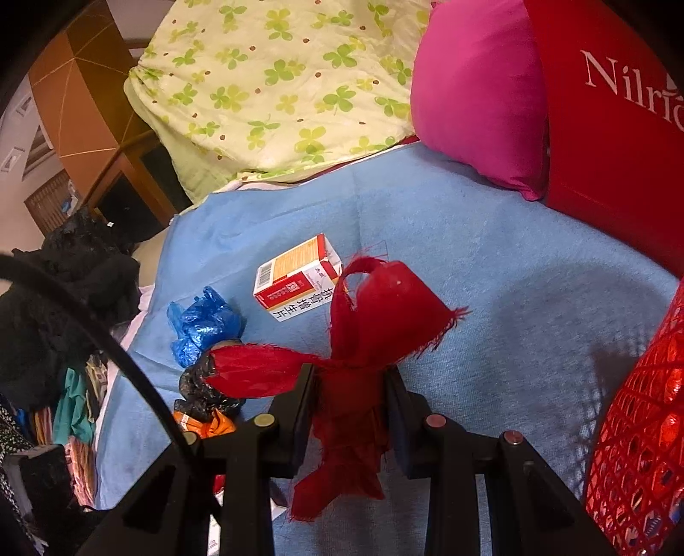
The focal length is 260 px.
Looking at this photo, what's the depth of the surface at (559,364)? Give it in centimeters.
~13.2cm
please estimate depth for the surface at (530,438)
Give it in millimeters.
~114mm
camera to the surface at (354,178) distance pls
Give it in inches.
~18.4in
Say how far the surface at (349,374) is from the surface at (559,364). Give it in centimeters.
~14.7cm
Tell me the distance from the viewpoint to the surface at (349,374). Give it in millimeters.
~109mm
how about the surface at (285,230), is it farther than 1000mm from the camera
No
